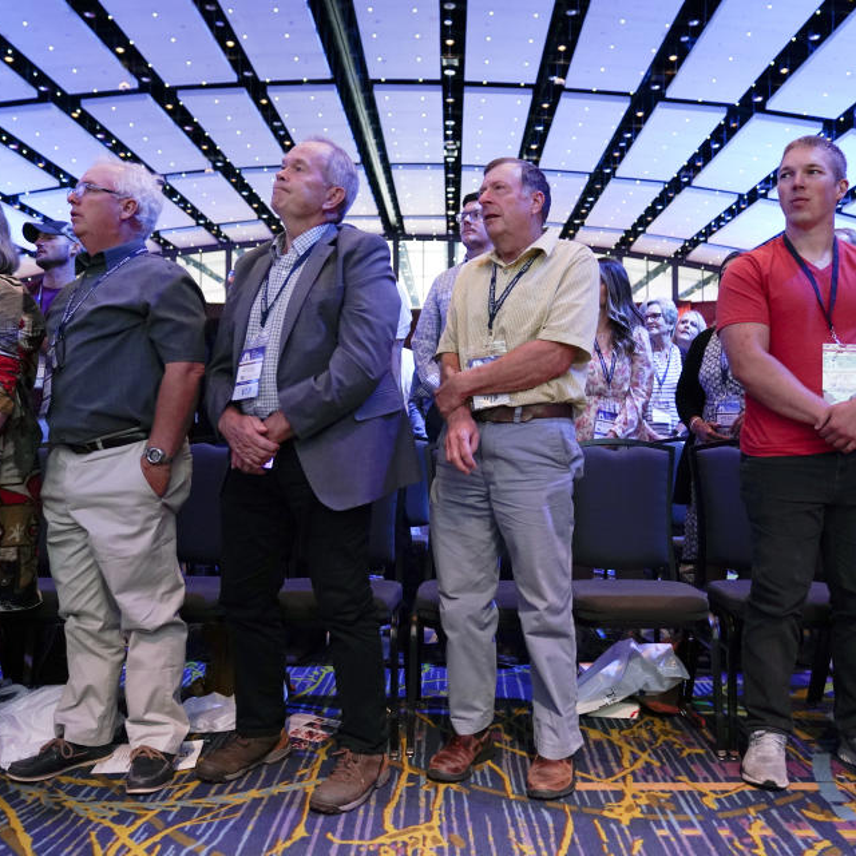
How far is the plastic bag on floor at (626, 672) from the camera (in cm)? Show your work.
Edge pixels: (576, 707), (689, 675)
Actual size ≈ 39.8 cm
Apparent size = √((689 − 576)² + (707 − 675)²) = 117 px
Focal length ≈ 810 px
Distance from the camera = focal length × actual size ÷ apparent size = 810 × 39.8 ÷ 117 = 275.5 cm
